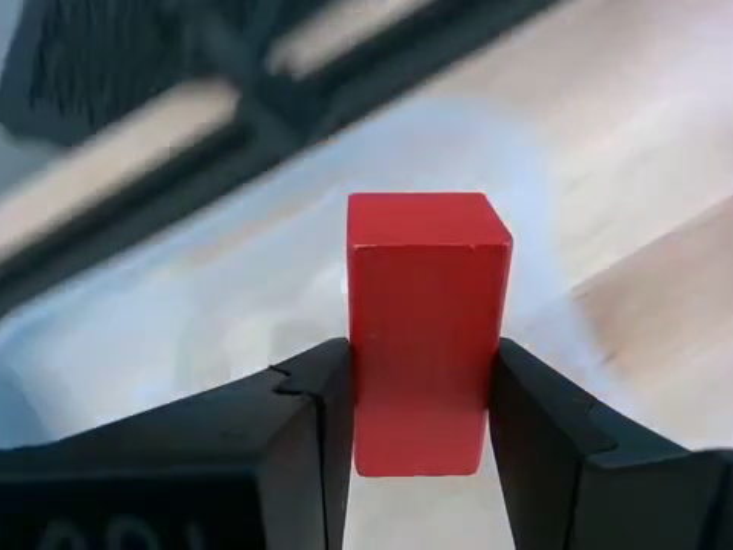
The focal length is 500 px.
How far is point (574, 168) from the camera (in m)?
0.19
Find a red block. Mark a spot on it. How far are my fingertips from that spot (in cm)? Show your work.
Where the fingertips would meet: at (416, 366), depth ≈ 11.0 cm
Red block: at (428, 237), depth ≈ 8.7 cm
Ahead = object depth − fingertip depth = 8.7 − 11.0 = -2.3 cm
Right of the fingertips ≈ 0.0 cm
Down from the fingertips ≈ -2.6 cm
Straight-line distance = √(ahead² + right² + down²) = √((-2.3)² + 0.0² + (-2.6)²) = 3.5 cm
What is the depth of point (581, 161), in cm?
18.6
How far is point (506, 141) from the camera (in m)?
0.19
